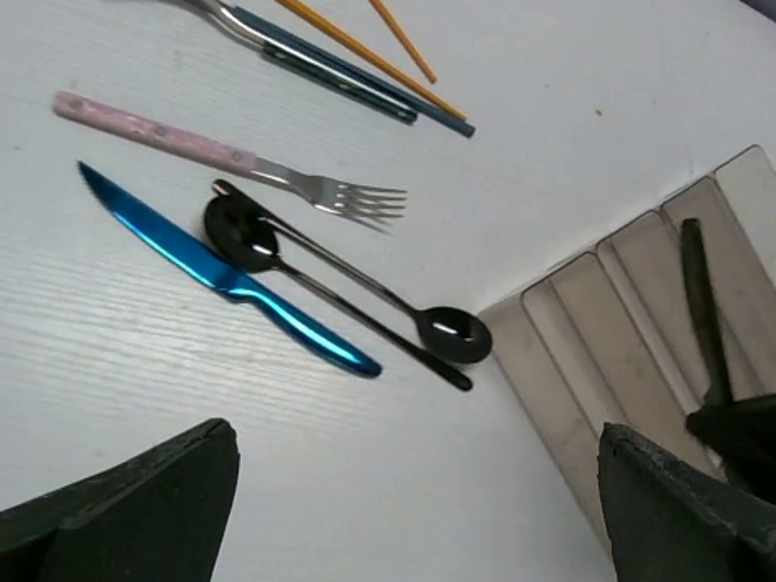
- Report the distance the blue knife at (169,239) lies ahead of the fingertips along the gripper's heading. Tell me briefly.
- Looks like 21.9 cm.
- Report the distance the black spoon at (456,335) lies ahead of the fingertips along the gripper's heading. Tell me briefly.
- Looks like 21.5 cm.
- How much lateral travel brings the tool tip in line with the blue knife? Tell me briefly.
- Should be 15.7 cm left.
- Relative to the hand, does the black spoon at (456,335) fall on the left or right? Tell me briefly.
- Right for the black spoon at (456,335).
